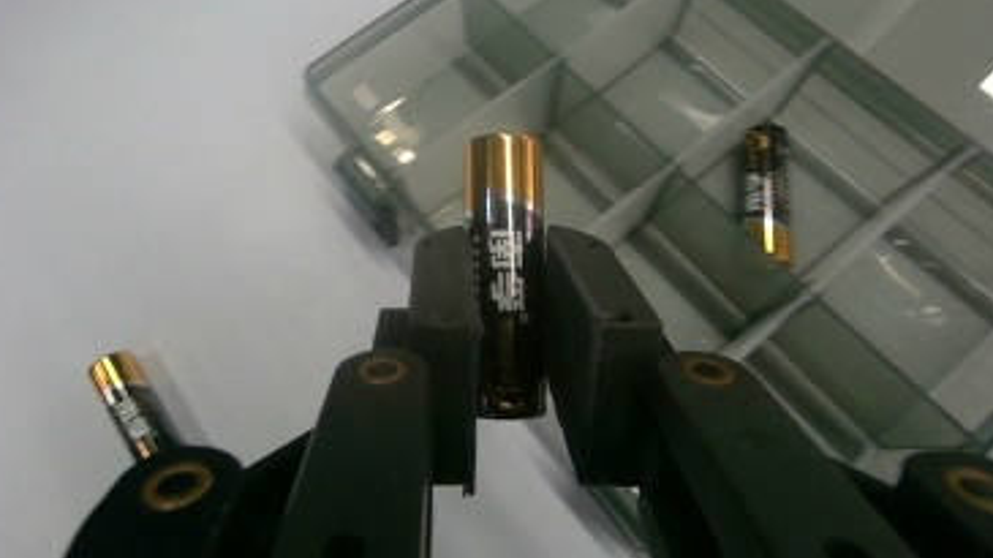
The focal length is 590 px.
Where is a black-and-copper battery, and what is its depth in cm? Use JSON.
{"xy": [765, 219], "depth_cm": 18.8}
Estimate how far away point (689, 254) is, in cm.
19.1
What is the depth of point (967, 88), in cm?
20.4
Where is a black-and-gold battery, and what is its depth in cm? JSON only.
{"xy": [118, 374], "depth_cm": 19.0}
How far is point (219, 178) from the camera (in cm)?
22.4
